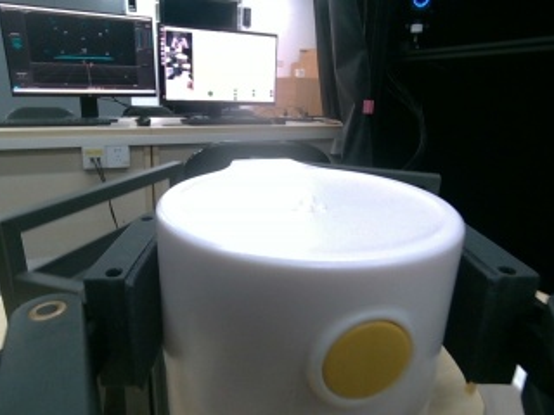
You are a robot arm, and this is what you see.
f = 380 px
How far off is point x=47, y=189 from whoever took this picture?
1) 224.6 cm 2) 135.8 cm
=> 2
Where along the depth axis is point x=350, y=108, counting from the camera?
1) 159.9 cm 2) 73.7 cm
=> 1
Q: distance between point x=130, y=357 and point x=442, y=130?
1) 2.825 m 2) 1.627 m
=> 2
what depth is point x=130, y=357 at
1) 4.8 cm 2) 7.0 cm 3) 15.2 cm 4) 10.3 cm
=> 2
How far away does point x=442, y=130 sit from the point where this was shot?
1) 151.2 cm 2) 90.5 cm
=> 1
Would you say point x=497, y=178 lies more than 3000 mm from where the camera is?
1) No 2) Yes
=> 1
